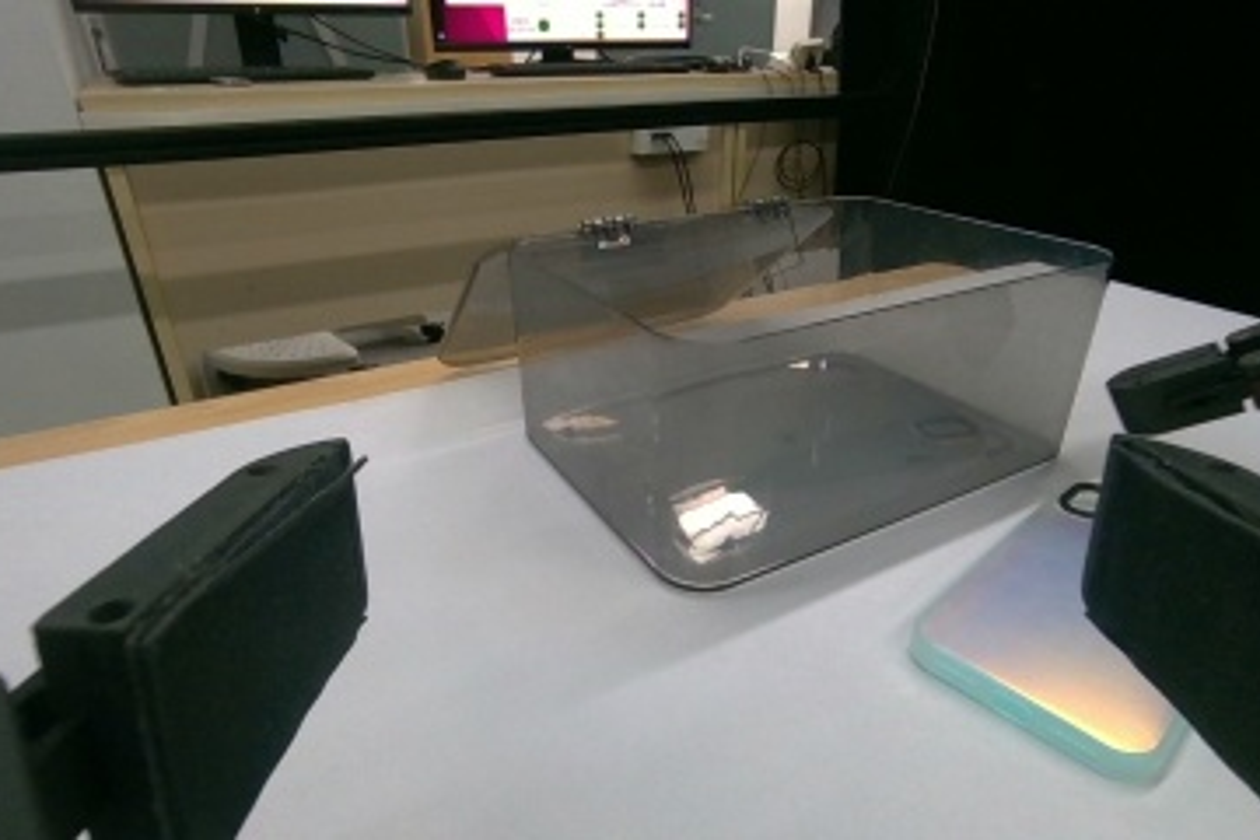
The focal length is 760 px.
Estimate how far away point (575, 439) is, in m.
0.322
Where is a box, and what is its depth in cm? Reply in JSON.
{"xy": [810, 404], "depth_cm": 25.9}
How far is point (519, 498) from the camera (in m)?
0.335
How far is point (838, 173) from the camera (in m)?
1.556
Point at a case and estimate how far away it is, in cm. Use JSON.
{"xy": [1034, 645], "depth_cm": 24.2}
